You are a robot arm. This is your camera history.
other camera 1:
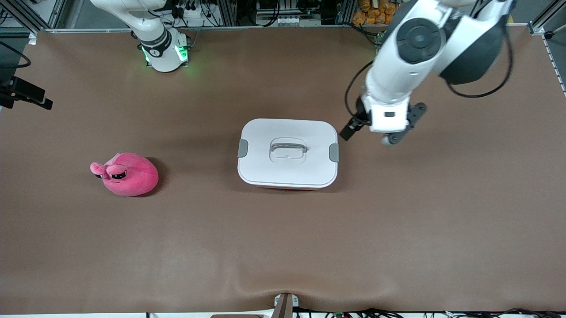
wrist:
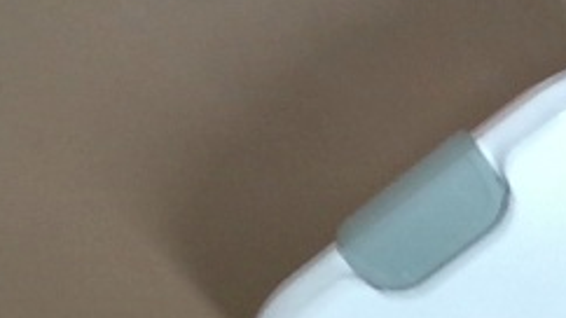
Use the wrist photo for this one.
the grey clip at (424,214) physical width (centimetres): 3.7
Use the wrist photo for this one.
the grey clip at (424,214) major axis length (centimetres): 6.6
